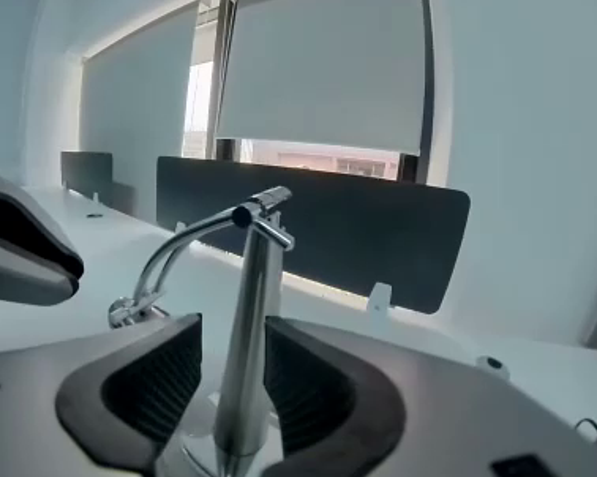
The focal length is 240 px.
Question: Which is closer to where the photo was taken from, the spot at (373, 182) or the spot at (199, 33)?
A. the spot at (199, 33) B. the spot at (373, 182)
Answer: B

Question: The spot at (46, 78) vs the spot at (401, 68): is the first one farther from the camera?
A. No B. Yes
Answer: B

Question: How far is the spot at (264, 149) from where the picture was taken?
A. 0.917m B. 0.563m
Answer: A

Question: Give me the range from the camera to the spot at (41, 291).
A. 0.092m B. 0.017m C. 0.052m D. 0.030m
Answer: A

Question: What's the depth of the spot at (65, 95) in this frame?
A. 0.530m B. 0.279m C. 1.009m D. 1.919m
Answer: C

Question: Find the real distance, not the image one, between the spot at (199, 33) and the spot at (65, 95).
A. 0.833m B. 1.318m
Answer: B

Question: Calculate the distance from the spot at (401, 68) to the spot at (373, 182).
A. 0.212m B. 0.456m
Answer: B

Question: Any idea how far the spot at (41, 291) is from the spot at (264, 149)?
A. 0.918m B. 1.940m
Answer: A

